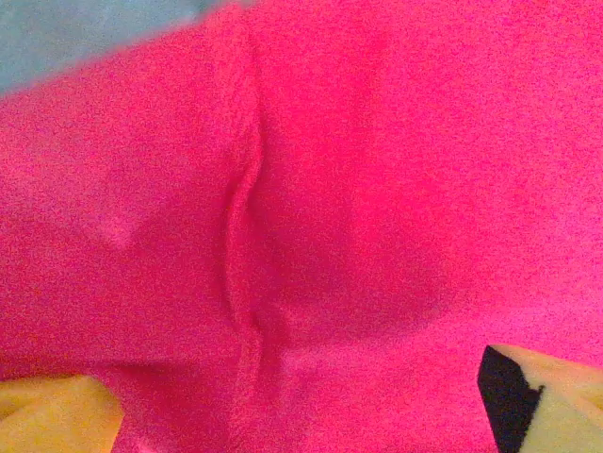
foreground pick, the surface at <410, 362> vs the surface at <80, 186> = the surface at <80, 186>
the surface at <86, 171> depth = 87 mm
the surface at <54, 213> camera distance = 87 mm
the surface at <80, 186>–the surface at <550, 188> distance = 129 mm
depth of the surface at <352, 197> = 101 mm
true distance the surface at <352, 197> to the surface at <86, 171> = 67 mm
